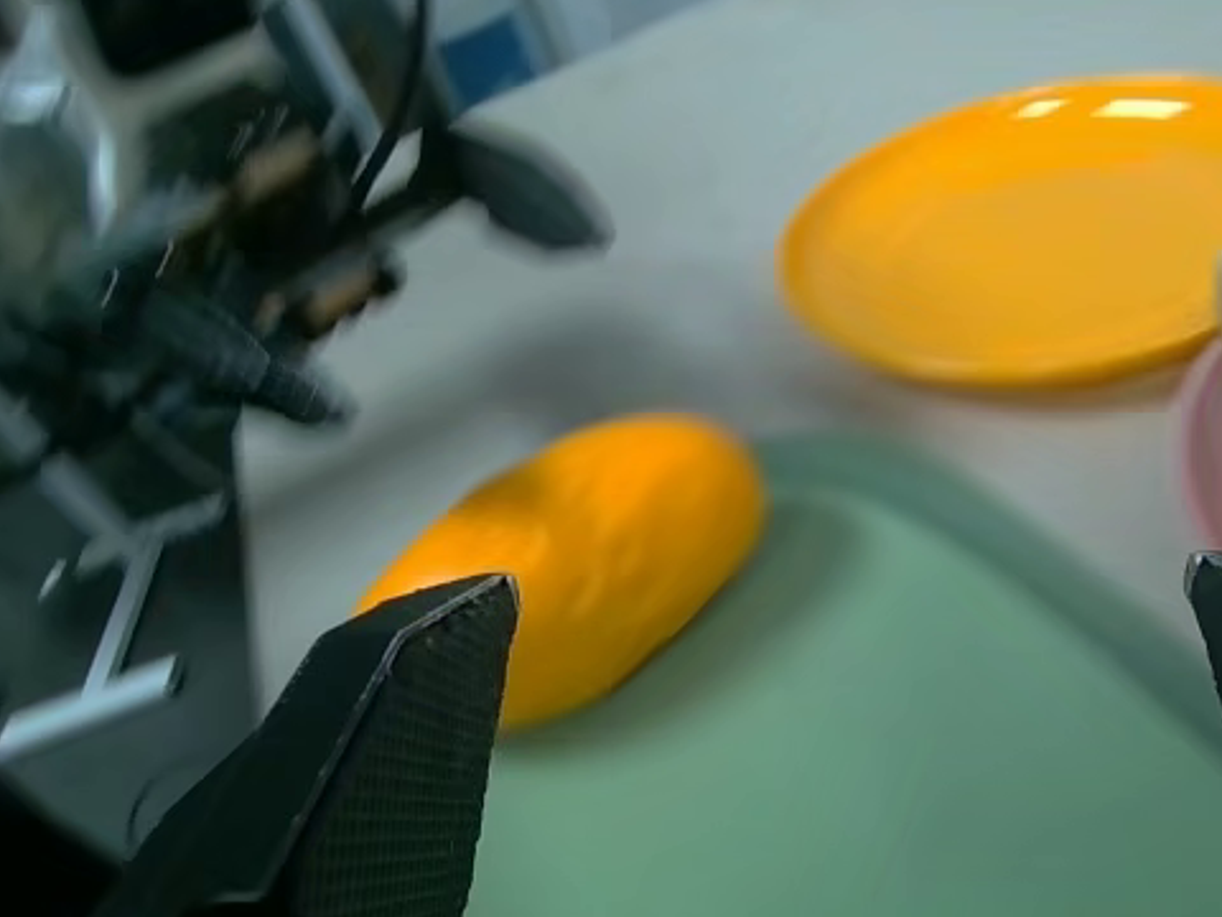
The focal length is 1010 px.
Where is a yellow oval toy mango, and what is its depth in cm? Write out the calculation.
Pixel: (617, 528)
Edge pixels: (500, 475), (665, 640)
Size in pixels = sqrt((665 - 500)^2 + (640 - 475)^2) = 233 px
Physical size: about 5.6 cm
Depth = focal length * physical size / size in pixels = 1010 * 5.6 / 233 = 24.3 cm
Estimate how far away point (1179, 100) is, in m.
0.376
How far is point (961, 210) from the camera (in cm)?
38.5
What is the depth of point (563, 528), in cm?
22.6
